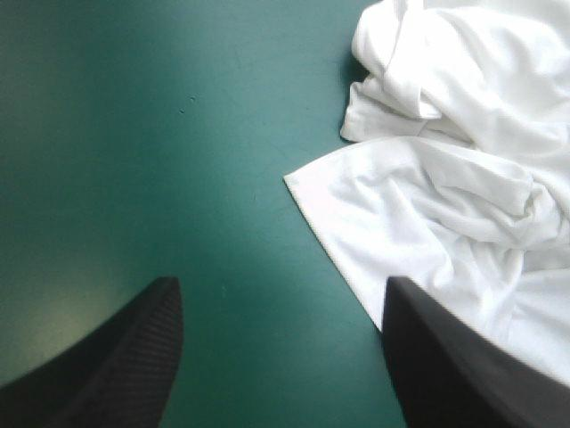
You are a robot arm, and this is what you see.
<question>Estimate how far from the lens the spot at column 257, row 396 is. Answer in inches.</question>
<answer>11.7 inches</answer>
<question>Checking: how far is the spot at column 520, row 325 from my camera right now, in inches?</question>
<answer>12.3 inches</answer>
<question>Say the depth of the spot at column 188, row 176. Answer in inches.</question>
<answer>12.5 inches</answer>
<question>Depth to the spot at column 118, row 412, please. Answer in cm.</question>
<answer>7.8 centimeters</answer>
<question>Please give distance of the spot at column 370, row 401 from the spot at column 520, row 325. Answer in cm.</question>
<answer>11.9 centimeters</answer>
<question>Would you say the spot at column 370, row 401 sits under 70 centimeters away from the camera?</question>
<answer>Yes</answer>
